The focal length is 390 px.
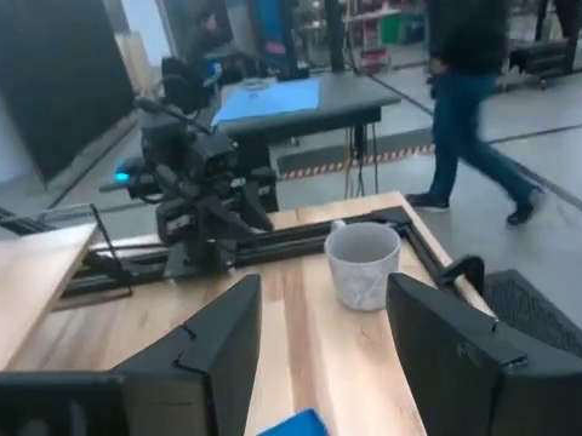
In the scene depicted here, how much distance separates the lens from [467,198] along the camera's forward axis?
2461 mm

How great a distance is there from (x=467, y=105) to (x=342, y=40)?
34.07 inches

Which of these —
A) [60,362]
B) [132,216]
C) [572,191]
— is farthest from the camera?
[132,216]

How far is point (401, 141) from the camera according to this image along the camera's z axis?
3422mm

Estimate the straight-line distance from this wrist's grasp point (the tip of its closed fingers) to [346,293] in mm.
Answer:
455

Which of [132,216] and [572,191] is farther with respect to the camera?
[132,216]

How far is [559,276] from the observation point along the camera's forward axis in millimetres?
1763

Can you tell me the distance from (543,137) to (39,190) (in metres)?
4.311

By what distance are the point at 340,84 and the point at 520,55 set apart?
3789mm

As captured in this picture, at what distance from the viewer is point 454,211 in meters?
2.362

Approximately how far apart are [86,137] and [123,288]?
379.1cm

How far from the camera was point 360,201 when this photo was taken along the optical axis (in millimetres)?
842

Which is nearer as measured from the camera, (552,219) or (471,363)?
(471,363)

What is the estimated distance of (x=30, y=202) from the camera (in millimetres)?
3322

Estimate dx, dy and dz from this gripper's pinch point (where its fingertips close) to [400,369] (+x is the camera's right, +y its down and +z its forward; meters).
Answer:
(0.122, 0.163, 0.359)

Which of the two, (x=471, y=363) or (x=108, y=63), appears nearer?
(x=471, y=363)

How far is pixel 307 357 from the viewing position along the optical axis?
1.658ft

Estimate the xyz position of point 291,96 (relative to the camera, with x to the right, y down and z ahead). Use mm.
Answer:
(1, -350, 1129)

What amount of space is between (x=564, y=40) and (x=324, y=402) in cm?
477.7

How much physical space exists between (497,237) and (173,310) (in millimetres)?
1934

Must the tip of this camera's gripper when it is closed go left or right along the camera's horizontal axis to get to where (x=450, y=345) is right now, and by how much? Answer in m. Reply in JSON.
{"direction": "right", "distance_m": 0.020}

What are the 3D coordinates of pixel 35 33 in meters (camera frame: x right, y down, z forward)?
(-2.206, -1.597, 3.339)

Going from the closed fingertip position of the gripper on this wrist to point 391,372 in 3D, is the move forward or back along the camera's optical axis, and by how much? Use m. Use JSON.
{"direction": "forward", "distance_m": 0.358}

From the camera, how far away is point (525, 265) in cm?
185.1

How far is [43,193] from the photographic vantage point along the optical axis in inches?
137.23

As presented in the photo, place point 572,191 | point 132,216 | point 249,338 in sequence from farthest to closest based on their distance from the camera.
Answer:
point 132,216 → point 572,191 → point 249,338

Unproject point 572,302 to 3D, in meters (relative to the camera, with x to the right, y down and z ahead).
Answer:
(1.166, 0.349, 1.623)
